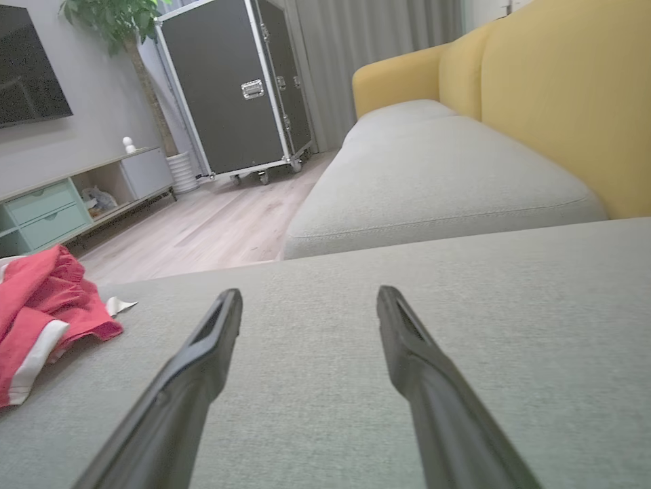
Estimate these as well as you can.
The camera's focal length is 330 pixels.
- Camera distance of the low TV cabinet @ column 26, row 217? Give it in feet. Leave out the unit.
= 5.7
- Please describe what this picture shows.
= The picture shows a tilted view of a living room from above a grey cushioned surface, with two dark gripper fingers in the foreground, a red and white cloth on the left, and a sofa, a large wheeled case, a plant and a low cabinet beyond.
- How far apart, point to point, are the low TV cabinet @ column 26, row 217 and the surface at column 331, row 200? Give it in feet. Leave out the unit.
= 6.5
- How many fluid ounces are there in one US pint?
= 16 fluid ounces
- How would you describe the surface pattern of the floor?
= Pale wood-grain planks
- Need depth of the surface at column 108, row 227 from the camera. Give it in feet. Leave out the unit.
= 8.8
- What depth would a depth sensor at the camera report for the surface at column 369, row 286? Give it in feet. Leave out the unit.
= 1.1
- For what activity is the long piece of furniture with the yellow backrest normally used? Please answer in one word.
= Sitting
